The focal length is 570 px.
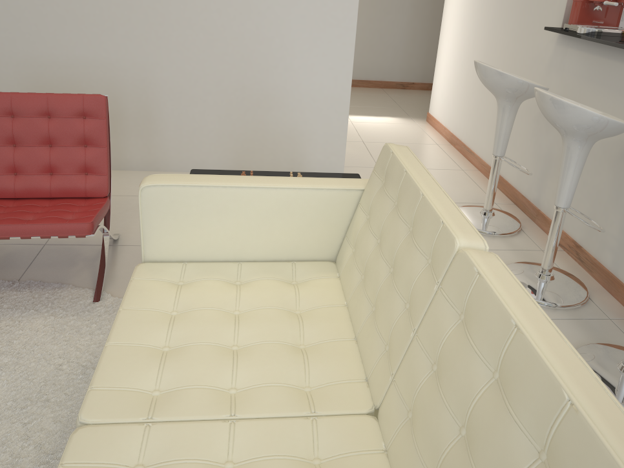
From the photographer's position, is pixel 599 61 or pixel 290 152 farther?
pixel 290 152

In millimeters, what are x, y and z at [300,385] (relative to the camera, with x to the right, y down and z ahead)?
(-32, 405, 1559)

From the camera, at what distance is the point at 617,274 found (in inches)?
115

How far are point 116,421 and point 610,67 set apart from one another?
2875mm

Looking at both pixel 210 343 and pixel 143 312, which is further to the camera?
pixel 143 312

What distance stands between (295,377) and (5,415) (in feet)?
3.55

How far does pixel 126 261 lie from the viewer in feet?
9.69

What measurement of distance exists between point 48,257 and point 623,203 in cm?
293

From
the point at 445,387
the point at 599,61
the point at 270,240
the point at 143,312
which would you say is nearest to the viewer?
the point at 445,387

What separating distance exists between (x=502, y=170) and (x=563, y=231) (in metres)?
0.94

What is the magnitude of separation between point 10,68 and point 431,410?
3702mm

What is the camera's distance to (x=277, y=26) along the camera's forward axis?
3782 mm

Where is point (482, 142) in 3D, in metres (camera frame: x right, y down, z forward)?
(1.38, -0.74, 4.59)

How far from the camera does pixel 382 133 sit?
5456 mm

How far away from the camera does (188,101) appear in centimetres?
395

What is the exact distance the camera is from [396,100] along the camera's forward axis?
6.86 meters

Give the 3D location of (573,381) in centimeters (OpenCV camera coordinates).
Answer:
(39, 22, 86)

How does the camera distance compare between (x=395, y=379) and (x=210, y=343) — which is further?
(x=210, y=343)

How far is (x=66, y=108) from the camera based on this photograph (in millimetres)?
2732

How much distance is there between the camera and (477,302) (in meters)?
1.14

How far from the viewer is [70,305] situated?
256cm

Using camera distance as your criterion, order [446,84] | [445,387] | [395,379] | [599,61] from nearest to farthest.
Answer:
[445,387]
[395,379]
[599,61]
[446,84]

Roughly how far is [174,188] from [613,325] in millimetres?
2110
